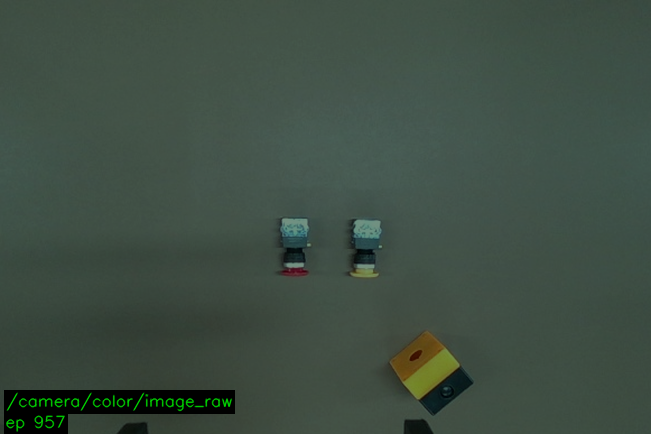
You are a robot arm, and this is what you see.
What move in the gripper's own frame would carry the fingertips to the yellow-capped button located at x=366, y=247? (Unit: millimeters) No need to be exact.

Right: 96 millimeters, up: 43 millimeters and forward: 412 millimeters.

